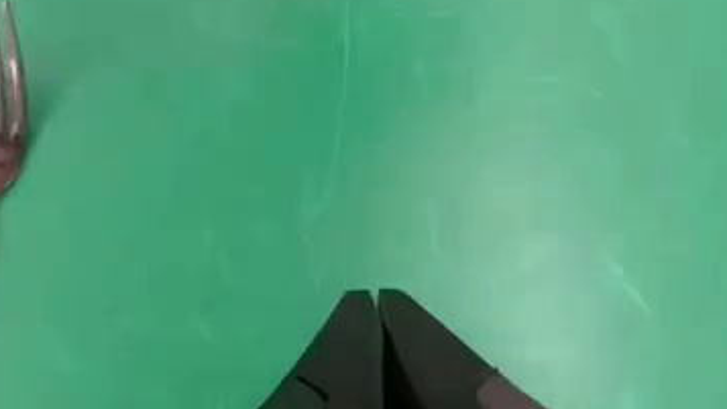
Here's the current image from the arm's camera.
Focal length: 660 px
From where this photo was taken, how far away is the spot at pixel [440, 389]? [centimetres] 7.2 cm
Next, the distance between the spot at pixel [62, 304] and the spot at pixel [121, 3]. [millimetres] 109 mm
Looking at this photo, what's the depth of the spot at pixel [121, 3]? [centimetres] 23.2 cm
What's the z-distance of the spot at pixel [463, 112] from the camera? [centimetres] 22.3 cm
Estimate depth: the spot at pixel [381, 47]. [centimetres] 22.9 cm
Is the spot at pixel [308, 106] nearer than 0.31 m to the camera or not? yes
